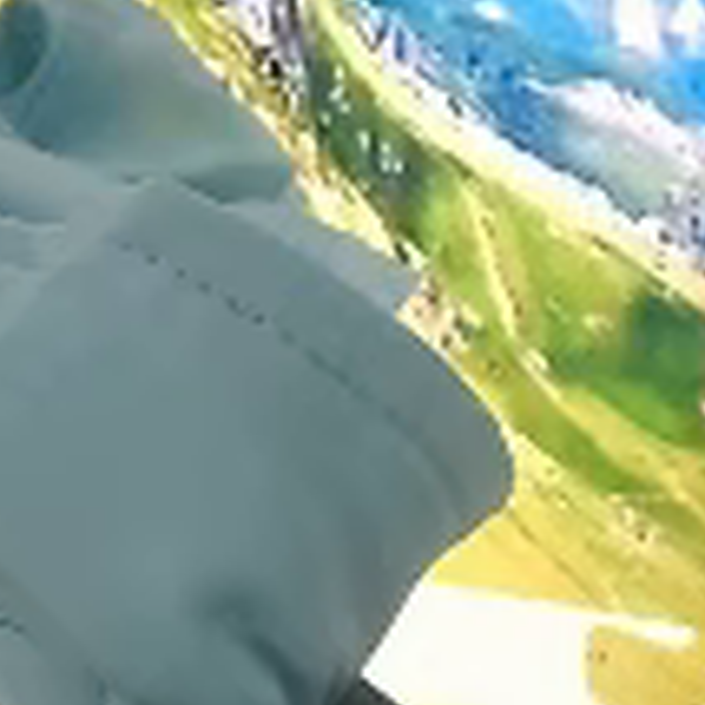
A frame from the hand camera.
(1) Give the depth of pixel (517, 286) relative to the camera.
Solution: 483 mm.
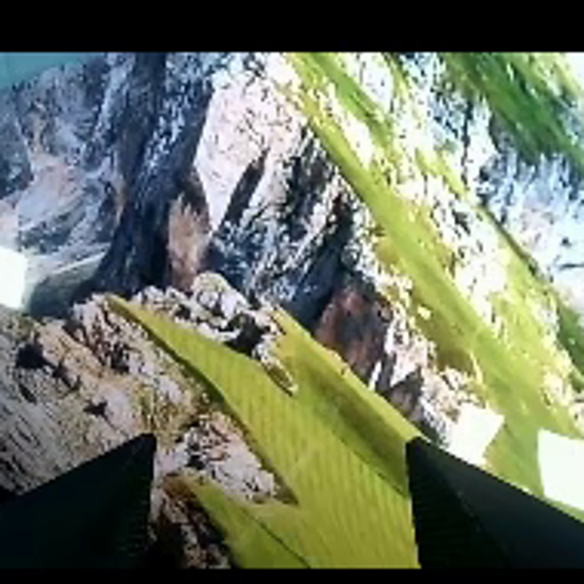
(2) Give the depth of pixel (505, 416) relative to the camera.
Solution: 366 mm.
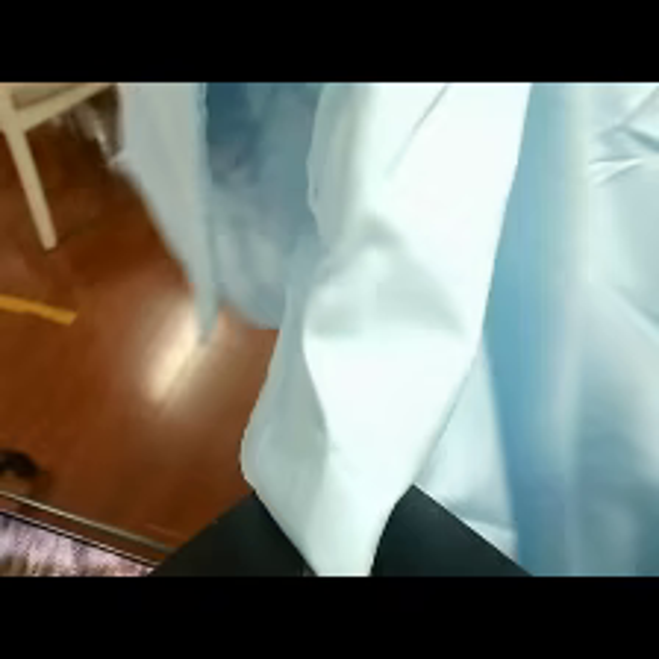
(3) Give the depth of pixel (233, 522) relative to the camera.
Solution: 123 mm.
